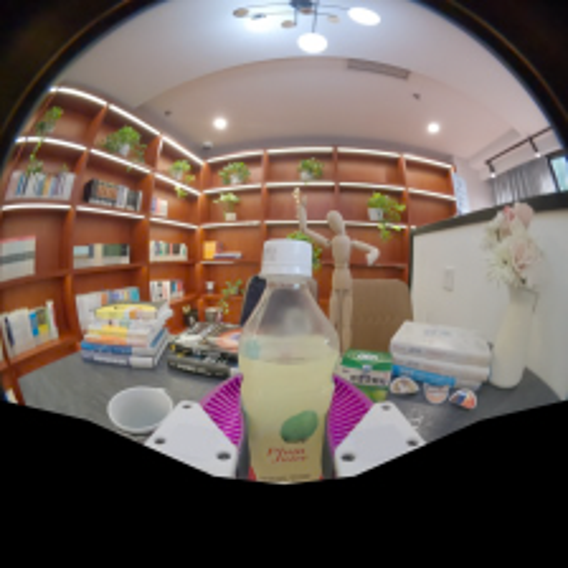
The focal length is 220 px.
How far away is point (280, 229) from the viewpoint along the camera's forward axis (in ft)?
8.03

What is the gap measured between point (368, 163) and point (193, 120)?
201.4 centimetres

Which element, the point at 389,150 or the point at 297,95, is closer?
the point at 297,95

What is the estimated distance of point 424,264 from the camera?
103.8cm

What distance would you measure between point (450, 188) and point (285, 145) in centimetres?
214.4

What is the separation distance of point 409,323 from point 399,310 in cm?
61.5

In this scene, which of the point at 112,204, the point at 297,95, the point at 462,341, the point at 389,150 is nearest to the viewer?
the point at 462,341

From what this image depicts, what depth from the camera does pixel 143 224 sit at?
1613 millimetres

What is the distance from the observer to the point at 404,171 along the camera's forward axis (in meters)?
1.96

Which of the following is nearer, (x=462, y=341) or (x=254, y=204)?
(x=462, y=341)

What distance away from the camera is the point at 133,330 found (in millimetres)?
425

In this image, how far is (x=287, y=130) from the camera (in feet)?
6.72

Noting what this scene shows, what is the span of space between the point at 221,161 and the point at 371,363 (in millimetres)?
2774

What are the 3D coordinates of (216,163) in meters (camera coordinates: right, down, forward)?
(-0.869, -1.510, 2.420)

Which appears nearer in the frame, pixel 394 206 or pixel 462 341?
pixel 462 341

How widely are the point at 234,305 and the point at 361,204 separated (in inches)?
73.89

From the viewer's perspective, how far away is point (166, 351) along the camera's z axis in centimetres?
49.6

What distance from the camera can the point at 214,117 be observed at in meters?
1.70

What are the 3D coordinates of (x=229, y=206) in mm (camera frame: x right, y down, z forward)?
(-659, -897, 2451)

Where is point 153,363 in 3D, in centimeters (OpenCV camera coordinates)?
(-29.1, 17.9, 40.1)

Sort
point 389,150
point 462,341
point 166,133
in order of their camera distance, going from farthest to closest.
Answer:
point 389,150 → point 166,133 → point 462,341

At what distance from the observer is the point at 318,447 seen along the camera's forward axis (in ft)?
0.35

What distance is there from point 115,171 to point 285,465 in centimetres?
217.2
